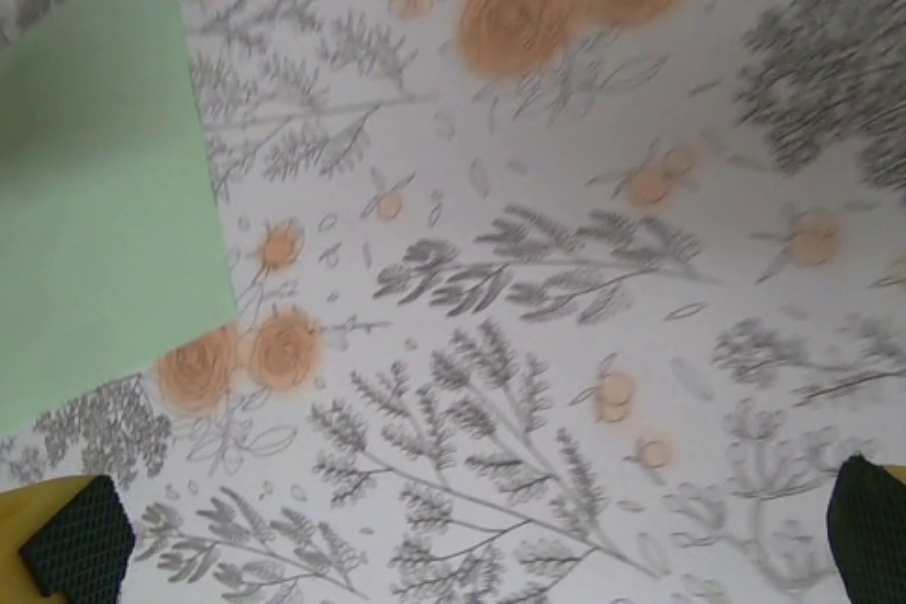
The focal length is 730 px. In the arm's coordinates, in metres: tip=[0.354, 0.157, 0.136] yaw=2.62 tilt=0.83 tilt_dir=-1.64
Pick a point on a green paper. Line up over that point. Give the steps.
Green paper: at (71, 258)
Where the gripper would land: (671, 465)
Gap right in the picture ≈ -0.251 m
Gap up in the picture ≈ 0.086 m
Picture right, in the arm's axes = (cos(yaw), sin(yaw)) = (cos(2.62), sin(2.62)) = (-0.867, 0.498)
Picture up, in the arm's axes = (-sin(yaw), cos(yaw)) = (-0.498, -0.867)
Move = gap right * picture right + gap up * picture up = -0.251 * (-0.867, 0.498) + 0.086 * (-0.498, -0.867) = (0.175, -0.200) m
Goal = tip + move = (0.354, 0.157) + (0.175, -0.200) = (0.529, -0.043) m
Length of the move = sqrt(0.175^2 + (-0.200)^2) = 0.266 m
Lined up before the move (within 0.02 m)? 0.266 >= 0.02, so no
